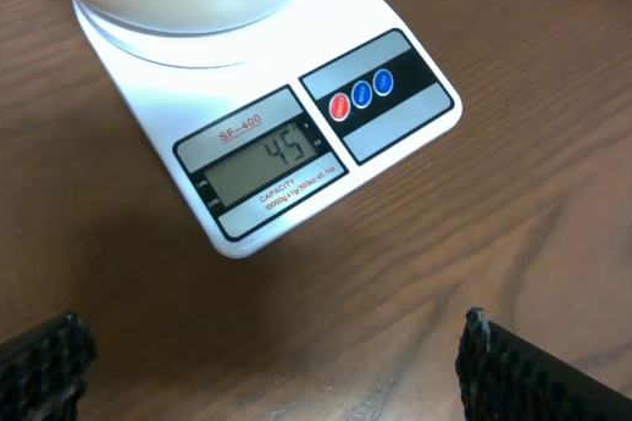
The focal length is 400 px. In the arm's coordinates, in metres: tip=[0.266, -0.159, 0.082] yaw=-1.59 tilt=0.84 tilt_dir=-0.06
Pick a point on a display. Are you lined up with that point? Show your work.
Display: at (282, 150)
Spot straight below the gripper: (266, 351)
Offset right in the image: about 0.005 m
Offset up in the image: about 0.090 m
Image right, in the arm's axes = (cos(yaw), sin(yaw)) = (cos(-1.59), sin(-1.59)) = (-0.019, -1.000)
Image up, in the arm's axes = (-sin(yaw), cos(yaw)) = (1.000, -0.019)
Move = offset right * image right + offset up * image up = 0.005 * (-0.019, -1.000) + 0.090 * (1.000, -0.019) = (0.090, -0.007) m
Goal = tip + move = (0.266, -0.159) + (0.090, -0.007) = (0.356, -0.166) m
Distance to move = sqrt(0.090^2 + (-0.007)^2) = 0.090 m
Lined up (within 0.02 m)? 0.090 >= 0.02, so no
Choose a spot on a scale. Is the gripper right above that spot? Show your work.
Scale: at (284, 104)
Spot straight below the gripper: (266, 351)
Offset right in the image: about 0.006 m
Offset up in the image: about 0.115 m
Image right, in the arm's axes = (cos(yaw), sin(yaw)) = (cos(-1.59), sin(-1.59)) = (-0.019, -1.000)
Image up, in the arm's axes = (-sin(yaw), cos(yaw)) = (1.000, -0.019)
Move = offset right * image right + offset up * image up = 0.006 * (-0.019, -1.000) + 0.115 * (1.000, -0.019) = (0.115, -0.008) m
Goal = tip + move = (0.266, -0.159) + (0.115, -0.008) = (0.381, -0.167) m
Distance to move = sqrt(0.115^2 + (-0.008)^2) = 0.115 m
Lined up (within 0.02 m)? 0.115 >= 0.02, so no
